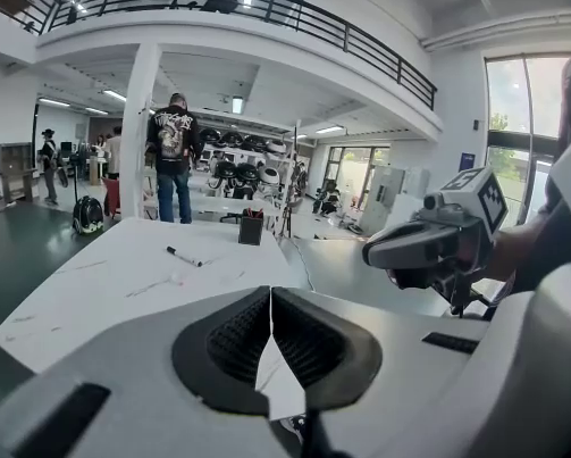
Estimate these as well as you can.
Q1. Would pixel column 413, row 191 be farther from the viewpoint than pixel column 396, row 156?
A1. No

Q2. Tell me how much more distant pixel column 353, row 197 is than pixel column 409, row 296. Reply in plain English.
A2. Roughly 374 centimetres farther from the camera.

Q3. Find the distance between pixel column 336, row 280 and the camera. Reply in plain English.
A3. 195 centimetres, roughly.

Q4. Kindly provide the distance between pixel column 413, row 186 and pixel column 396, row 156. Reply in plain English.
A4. ~120 centimetres

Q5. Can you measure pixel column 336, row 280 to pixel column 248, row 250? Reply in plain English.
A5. I'd say 157 centimetres.

